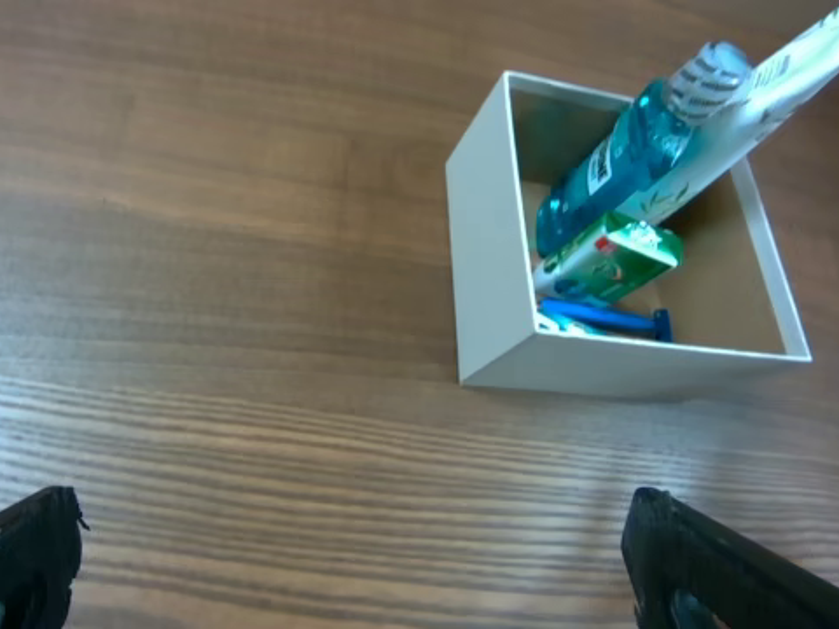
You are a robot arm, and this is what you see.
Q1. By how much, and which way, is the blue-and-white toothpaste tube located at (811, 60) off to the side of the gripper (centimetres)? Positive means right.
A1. +24.4

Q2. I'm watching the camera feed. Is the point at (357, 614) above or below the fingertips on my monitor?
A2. below

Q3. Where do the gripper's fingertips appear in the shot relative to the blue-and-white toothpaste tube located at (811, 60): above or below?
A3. below

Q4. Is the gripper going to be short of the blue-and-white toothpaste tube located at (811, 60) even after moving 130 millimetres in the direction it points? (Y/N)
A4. Y

